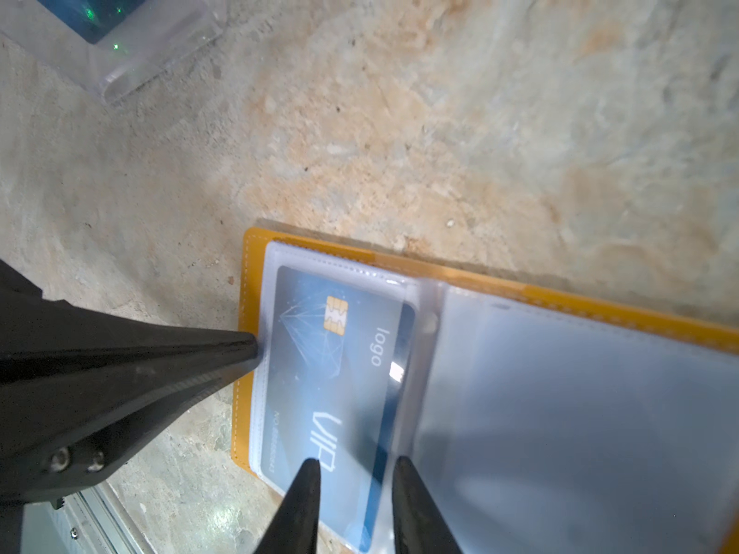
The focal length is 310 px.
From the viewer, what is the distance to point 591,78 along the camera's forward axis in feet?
0.251

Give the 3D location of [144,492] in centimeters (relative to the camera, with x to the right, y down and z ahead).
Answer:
(-15.9, 14.3, 20.1)

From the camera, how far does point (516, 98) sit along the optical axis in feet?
0.274

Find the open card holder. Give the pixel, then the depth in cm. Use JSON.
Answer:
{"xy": [642, 317], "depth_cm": 7.2}

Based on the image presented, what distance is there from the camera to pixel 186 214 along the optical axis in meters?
0.151

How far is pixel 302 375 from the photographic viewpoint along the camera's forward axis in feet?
0.362

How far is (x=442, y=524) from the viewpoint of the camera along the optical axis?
0.065 m

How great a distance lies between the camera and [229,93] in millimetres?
130

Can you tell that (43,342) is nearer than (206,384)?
Yes

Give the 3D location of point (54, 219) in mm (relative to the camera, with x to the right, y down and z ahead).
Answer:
(-244, -42, 229)

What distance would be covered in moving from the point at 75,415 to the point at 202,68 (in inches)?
5.25

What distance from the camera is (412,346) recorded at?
9.0 cm

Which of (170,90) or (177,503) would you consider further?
(177,503)

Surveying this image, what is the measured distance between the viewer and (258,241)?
0.125 metres

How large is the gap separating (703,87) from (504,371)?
0.220 ft

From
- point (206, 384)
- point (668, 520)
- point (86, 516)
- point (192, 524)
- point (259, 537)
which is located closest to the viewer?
point (668, 520)

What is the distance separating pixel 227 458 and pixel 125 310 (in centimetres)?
11.3

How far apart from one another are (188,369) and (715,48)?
146mm

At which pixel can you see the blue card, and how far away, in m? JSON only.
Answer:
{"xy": [345, 365], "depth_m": 0.101}
